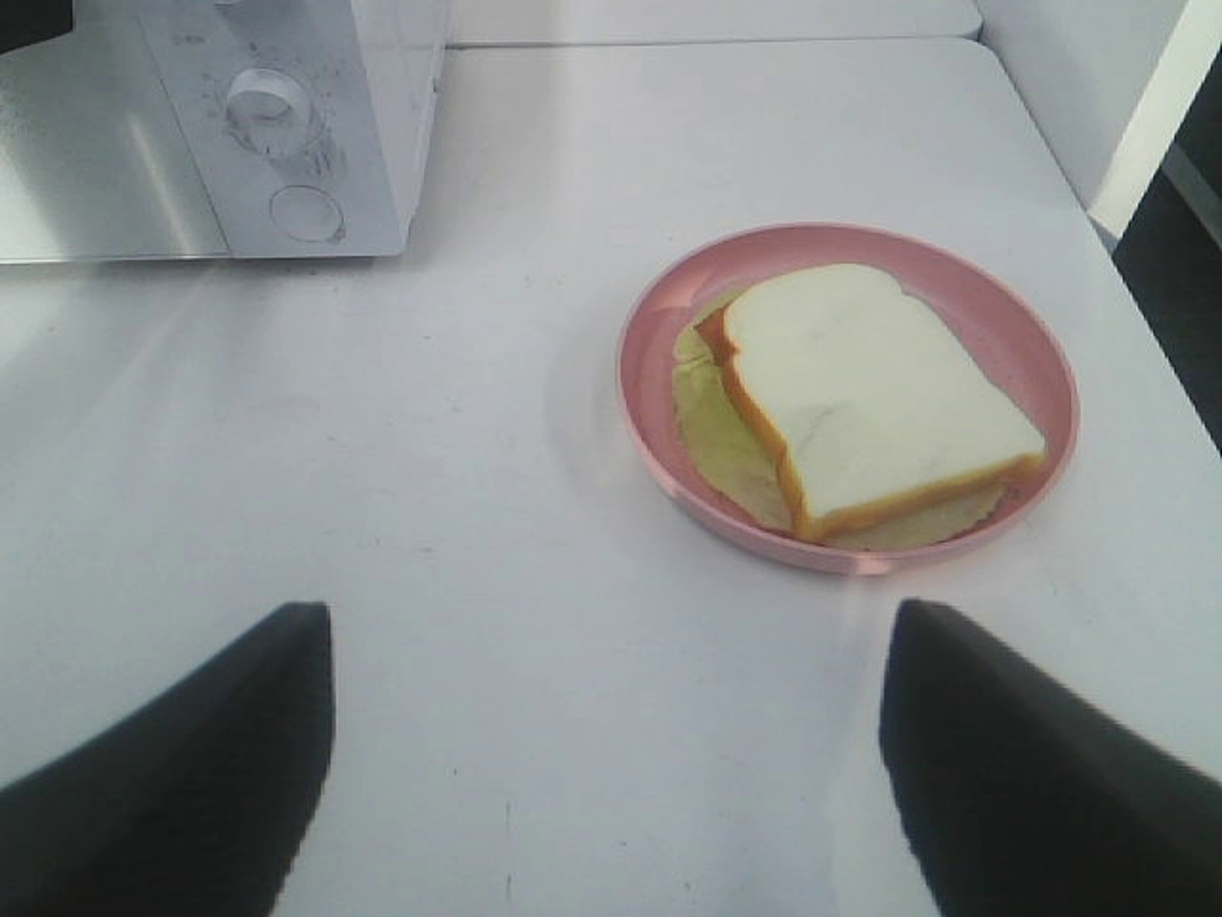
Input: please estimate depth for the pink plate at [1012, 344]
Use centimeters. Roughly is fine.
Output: 47 centimeters.
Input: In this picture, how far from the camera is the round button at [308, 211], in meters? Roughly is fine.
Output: 0.49 meters.
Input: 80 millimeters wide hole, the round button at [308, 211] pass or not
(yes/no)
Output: Yes.
